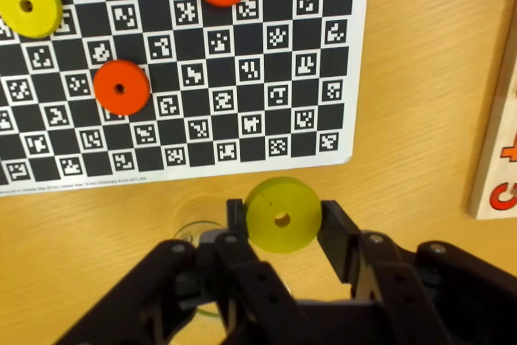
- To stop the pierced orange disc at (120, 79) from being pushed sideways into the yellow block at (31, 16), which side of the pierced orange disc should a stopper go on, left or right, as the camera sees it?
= left
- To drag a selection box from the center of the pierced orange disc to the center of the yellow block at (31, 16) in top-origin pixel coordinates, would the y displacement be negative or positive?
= negative
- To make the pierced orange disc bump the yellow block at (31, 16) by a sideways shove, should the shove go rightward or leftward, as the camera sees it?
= leftward
